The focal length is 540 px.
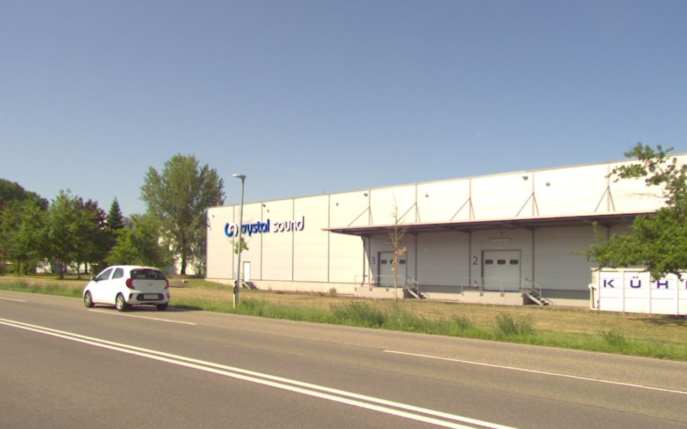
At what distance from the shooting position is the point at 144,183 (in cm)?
7837

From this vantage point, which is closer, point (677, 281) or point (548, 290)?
point (677, 281)

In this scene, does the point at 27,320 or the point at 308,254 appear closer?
the point at 27,320

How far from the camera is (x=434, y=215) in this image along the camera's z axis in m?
43.8

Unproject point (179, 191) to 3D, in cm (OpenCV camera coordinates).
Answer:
(-2318, -308, 7627)

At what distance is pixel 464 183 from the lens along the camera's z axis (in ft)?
138

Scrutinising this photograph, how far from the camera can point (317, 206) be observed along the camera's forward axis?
52.5 meters

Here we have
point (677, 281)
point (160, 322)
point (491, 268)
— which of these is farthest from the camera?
point (491, 268)

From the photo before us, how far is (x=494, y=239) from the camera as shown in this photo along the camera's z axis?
1573 inches

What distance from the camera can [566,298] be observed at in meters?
36.1

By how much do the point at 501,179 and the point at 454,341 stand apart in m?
30.7

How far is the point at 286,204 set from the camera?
55602 mm

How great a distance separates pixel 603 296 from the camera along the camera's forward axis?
2861cm

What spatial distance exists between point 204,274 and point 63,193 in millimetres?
29157

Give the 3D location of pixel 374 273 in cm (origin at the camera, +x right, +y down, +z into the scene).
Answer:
(275, 511, 4732)

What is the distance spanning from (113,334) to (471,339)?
7633 mm

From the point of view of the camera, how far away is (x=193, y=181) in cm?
7794

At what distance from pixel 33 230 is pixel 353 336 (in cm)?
4692

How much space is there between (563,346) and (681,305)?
21.4 m

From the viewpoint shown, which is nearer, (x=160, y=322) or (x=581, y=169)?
(x=160, y=322)

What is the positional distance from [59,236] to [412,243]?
3214cm

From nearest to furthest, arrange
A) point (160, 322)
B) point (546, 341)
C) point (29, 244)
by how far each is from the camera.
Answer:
1. point (546, 341)
2. point (160, 322)
3. point (29, 244)

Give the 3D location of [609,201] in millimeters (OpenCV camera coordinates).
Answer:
(17327, -836, 34935)
